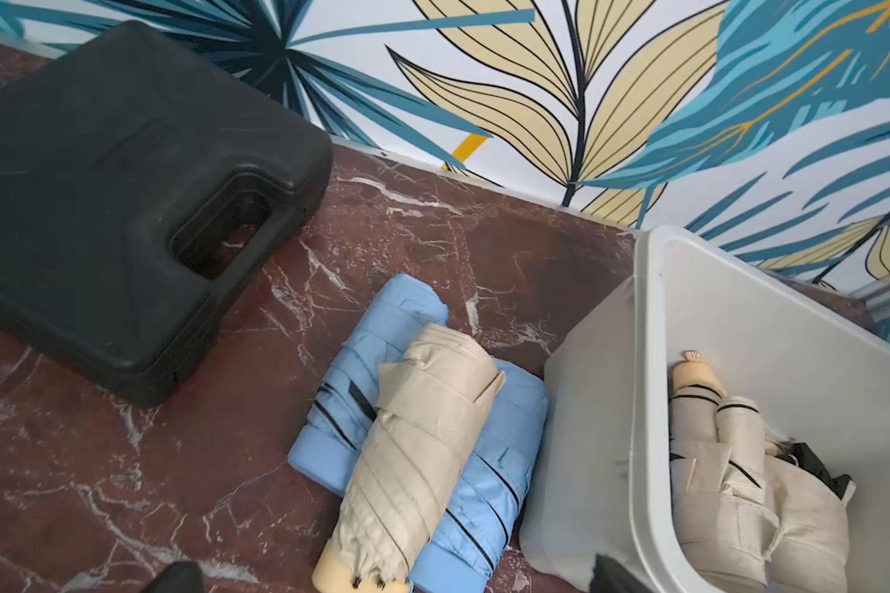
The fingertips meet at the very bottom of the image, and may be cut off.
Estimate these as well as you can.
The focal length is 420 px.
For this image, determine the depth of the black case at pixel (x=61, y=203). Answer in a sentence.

It's roughly 0.241 metres from the lens.

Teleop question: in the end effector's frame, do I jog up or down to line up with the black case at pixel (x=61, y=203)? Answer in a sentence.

The gripper should go up.

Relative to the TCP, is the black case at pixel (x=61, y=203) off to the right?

Nope.

